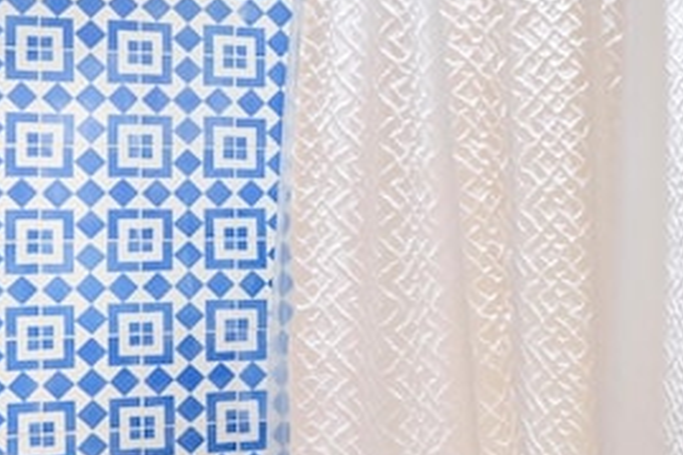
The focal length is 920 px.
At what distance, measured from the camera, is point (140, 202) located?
2118 millimetres

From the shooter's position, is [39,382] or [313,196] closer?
[313,196]

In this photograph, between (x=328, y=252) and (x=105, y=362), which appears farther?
(x=105, y=362)

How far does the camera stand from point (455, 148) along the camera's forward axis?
1.33 meters

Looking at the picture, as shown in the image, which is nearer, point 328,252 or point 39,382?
point 328,252

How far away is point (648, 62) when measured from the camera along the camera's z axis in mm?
1503

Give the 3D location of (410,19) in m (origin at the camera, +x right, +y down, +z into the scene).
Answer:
(0.10, -0.30, 1.33)

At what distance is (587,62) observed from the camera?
4.57ft

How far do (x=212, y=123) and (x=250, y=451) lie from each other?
0.76 metres

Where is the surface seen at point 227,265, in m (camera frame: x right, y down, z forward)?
(-0.26, 0.09, 2.16)

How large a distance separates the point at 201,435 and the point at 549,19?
1291 mm

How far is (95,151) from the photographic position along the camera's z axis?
6.88ft

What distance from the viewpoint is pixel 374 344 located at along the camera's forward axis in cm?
134

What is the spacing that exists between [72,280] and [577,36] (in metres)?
1.26

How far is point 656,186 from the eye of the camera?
1.50 metres

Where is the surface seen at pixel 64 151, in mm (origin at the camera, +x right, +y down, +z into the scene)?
(-596, -167, 2083)

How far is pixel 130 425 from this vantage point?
83.7 inches

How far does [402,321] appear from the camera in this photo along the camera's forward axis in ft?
4.38

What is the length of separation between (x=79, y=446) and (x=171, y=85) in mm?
822

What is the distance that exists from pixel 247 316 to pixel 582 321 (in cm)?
100

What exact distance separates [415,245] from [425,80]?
24cm
